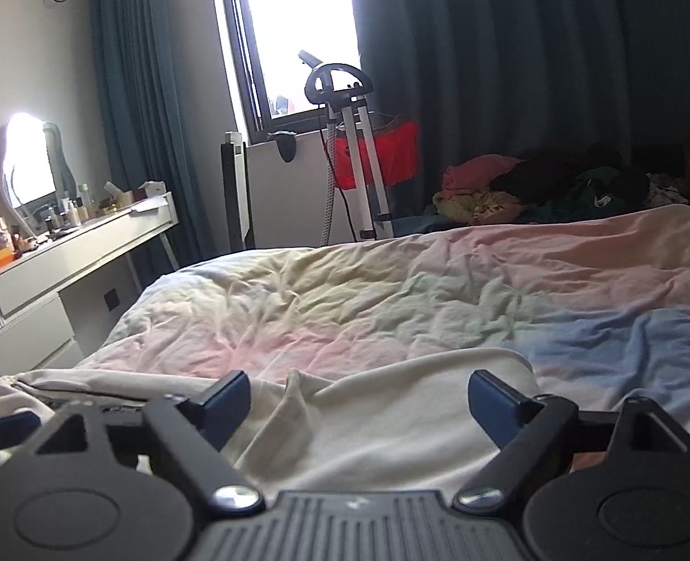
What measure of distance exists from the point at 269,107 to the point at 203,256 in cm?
84.3

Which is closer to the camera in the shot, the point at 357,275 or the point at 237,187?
the point at 357,275

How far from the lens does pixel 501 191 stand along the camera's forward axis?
142.4cm

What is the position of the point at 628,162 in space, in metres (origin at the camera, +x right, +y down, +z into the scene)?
(1.196, -0.506, 1.442)

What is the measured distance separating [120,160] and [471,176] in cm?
185.6

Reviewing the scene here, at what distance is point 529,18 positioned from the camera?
1.40 meters

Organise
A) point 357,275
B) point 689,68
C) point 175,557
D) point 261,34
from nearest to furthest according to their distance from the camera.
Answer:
point 175,557 → point 357,275 → point 689,68 → point 261,34

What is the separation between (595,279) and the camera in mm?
531

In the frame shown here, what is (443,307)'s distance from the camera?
22.85 inches

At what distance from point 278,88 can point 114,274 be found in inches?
51.42

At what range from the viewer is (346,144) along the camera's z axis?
1355 millimetres

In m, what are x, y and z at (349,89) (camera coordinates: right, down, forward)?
(0.012, -0.634, 1.299)

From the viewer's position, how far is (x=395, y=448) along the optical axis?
315 millimetres

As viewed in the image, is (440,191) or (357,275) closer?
(357,275)

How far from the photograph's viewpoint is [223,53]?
191.4cm

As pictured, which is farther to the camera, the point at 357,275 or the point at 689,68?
the point at 689,68

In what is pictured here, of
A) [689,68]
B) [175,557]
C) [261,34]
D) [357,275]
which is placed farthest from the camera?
[261,34]

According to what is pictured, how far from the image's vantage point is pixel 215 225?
2.16 m

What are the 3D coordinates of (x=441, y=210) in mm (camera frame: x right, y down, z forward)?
(365, -266, 1549)

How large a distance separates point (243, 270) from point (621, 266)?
25.78 inches

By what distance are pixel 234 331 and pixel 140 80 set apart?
6.600ft

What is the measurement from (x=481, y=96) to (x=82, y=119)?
6.908 feet

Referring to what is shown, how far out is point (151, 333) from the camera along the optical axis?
0.59 meters
